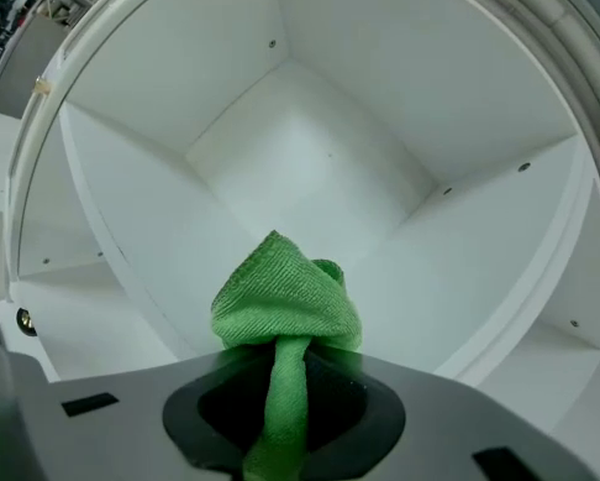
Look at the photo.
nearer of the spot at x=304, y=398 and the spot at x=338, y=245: spot at x=304, y=398
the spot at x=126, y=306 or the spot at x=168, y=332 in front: spot at x=168, y=332
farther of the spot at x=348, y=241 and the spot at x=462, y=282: spot at x=348, y=241
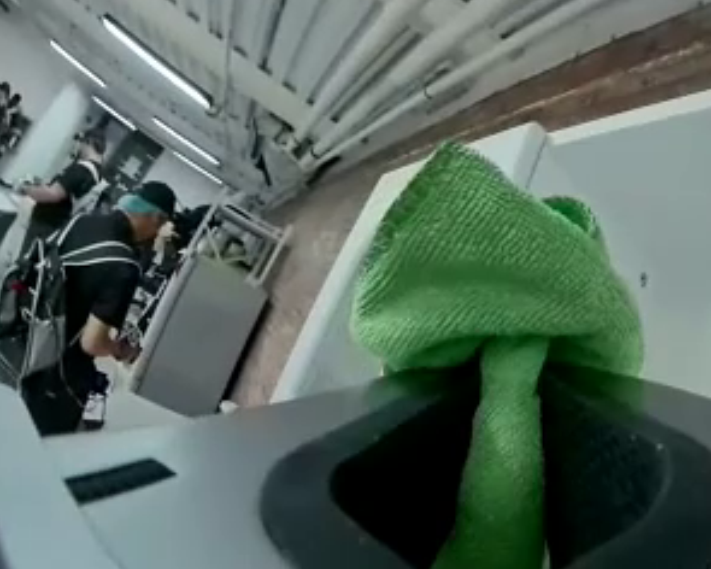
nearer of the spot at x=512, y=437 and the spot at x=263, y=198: spot at x=512, y=437
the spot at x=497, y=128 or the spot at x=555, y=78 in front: spot at x=555, y=78
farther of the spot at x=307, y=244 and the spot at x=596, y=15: spot at x=307, y=244
